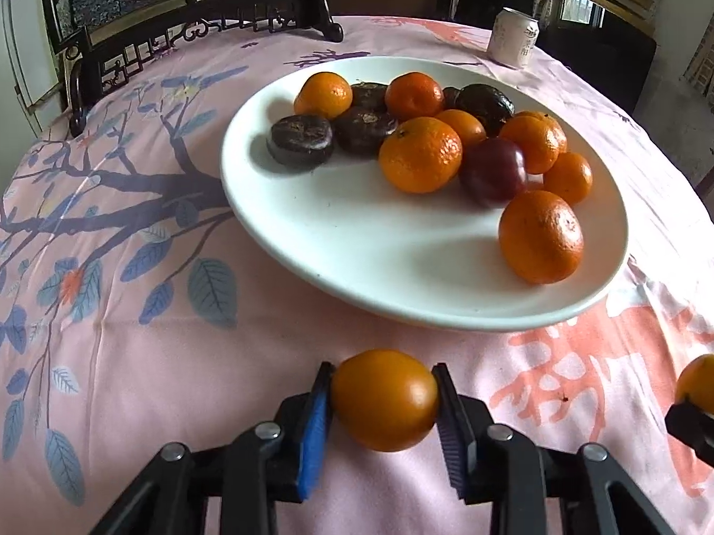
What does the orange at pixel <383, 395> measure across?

Roughly 3.5cm.

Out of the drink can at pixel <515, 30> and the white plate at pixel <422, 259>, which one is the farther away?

The drink can.

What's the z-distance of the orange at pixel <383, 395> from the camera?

Roughly 9.4cm.

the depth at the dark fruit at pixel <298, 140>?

Around 16.2cm.

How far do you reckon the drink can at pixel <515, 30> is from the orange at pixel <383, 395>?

roughly 47.7cm

